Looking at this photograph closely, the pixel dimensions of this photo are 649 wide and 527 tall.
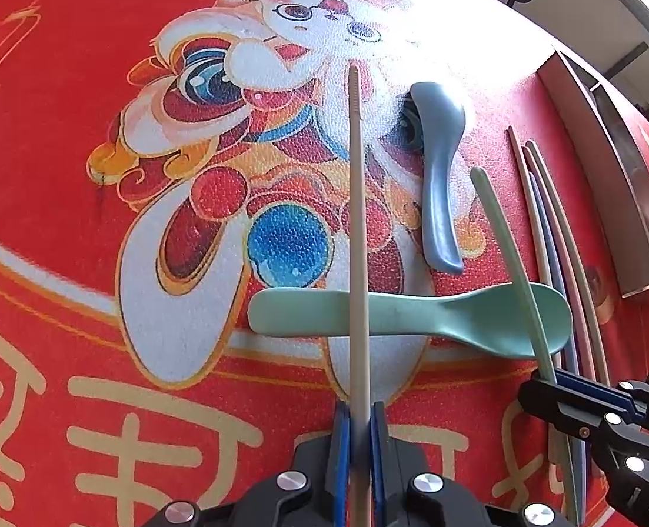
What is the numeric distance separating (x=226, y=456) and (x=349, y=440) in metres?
0.04

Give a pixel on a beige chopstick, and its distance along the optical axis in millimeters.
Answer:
(356, 234), 133 millimeters

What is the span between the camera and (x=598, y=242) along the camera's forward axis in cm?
22.1

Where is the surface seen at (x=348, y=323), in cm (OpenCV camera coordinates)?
(0.8, 2.1, 12.6)

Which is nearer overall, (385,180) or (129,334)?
(129,334)

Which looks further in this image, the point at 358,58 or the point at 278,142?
the point at 358,58

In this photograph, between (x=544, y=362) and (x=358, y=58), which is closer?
(x=544, y=362)

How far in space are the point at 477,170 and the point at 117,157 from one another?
0.16 meters

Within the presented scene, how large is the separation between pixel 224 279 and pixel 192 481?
7.4cm

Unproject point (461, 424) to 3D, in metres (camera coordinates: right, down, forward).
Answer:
(0.058, 0.068, 0.135)

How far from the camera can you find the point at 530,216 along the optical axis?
0.20 meters

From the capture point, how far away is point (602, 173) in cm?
23.2

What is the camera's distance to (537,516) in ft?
0.18

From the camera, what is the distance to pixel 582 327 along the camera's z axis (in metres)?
0.17

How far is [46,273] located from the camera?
0.11 m

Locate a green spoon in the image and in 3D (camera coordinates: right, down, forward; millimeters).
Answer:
[418,315], at (35, 19, 132)

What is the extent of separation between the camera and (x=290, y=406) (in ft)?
0.40

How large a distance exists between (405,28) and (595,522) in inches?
15.22

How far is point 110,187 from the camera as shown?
134 mm
